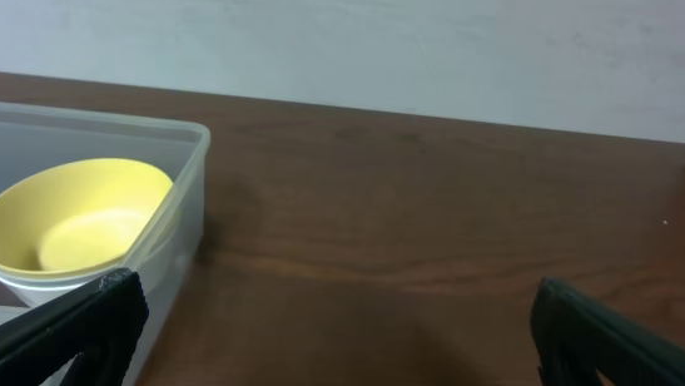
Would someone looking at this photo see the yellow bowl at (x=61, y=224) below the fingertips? No
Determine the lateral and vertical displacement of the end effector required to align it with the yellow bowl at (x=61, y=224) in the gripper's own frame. Left: 20.9 cm / down: 10.4 cm
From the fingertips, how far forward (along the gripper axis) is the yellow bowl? About 18.8 cm
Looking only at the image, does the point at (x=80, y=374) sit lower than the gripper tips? Yes
